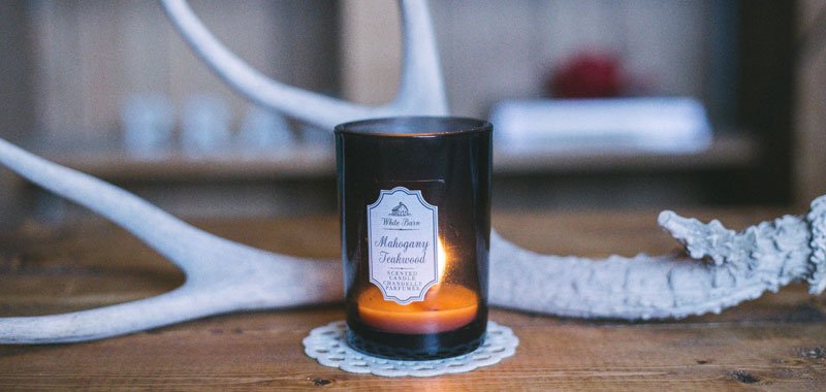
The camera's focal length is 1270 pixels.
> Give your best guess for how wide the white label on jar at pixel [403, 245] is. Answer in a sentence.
The estimated width of the white label on jar at pixel [403, 245] is 33 millimeters.
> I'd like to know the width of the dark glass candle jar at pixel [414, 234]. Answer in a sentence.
From the image, the width of the dark glass candle jar at pixel [414, 234] is estimated at 70 millimeters.
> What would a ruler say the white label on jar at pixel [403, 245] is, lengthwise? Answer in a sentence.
Measured along its longest side, the white label on jar at pixel [403, 245] is about 55 millimeters.
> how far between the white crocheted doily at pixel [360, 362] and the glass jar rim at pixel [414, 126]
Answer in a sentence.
The distance of the white crocheted doily at pixel [360, 362] from the glass jar rim at pixel [414, 126] is about 122 millimeters.
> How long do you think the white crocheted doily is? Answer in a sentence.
The span of the white crocheted doily along its longest direction is 101 millimeters.
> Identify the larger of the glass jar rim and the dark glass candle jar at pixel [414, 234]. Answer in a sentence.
Comparing the glass jar rim and the dark glass candle jar at pixel [414, 234], the one that measures more along its longest axis is the dark glass candle jar.
